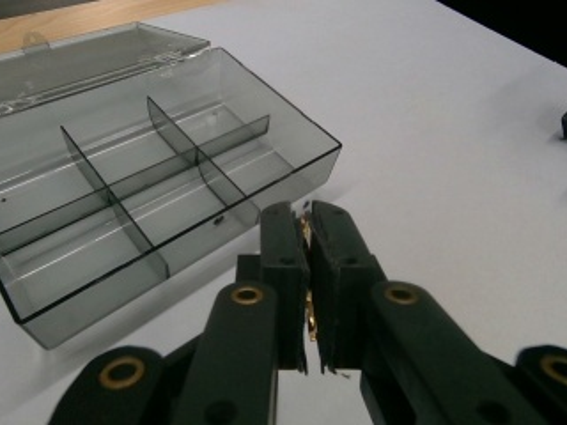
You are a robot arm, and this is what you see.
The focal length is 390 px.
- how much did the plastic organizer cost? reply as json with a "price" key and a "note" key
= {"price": null, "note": "can't tell the price from the photo"}
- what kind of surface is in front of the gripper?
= a plain white surface
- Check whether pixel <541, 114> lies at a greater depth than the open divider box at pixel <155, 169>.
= yes
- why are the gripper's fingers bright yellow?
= they're not bright yellow, the fingers are black.
